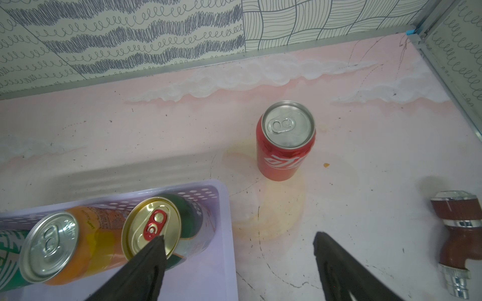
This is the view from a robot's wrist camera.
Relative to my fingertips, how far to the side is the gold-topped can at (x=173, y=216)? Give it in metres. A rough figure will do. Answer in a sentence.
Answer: The lateral move that lines the hand up with the gold-topped can at (x=173, y=216) is 0.06 metres to the left.
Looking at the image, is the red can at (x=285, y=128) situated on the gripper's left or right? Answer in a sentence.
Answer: To reach the red can at (x=285, y=128), the hand has to go right.
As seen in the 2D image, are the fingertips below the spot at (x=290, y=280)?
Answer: No.
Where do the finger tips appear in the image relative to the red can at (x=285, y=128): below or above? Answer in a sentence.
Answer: In the image, the finger tips are below the red can at (x=285, y=128).
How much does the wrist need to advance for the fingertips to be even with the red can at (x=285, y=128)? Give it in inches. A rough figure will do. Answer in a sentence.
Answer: Along the gripper's pointing direction, the red can at (x=285, y=128) lies ahead of the fingertips by 4 inches.
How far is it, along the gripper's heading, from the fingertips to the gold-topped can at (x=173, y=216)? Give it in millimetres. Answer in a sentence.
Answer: In the gripper's forward direction, the gap from the tips to the gold-topped can at (x=173, y=216) measures 46 millimetres.
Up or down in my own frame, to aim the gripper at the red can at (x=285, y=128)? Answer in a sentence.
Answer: In the gripper frame, the vertical direction toward the red can at (x=285, y=128) is up.
